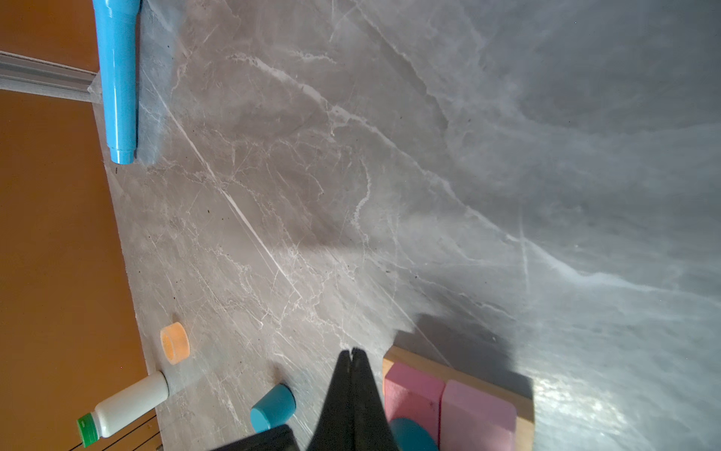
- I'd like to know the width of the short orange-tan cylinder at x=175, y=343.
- 4.2 cm
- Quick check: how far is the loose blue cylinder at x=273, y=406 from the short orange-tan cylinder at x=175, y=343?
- 23.0 cm
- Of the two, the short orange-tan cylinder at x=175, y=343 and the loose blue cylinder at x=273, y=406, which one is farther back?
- the short orange-tan cylinder
